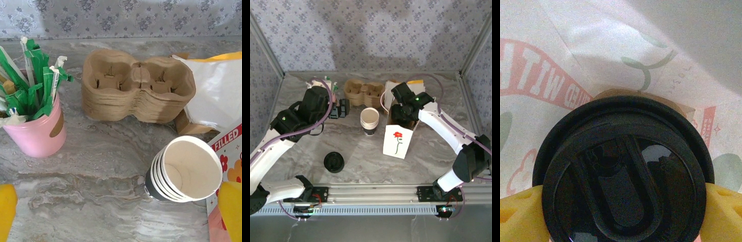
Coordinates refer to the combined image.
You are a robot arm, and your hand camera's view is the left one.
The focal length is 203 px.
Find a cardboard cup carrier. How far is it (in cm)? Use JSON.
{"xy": [136, 87], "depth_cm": 37.6}
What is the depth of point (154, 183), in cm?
31.5
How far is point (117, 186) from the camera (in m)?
0.412
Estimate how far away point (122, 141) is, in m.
0.458
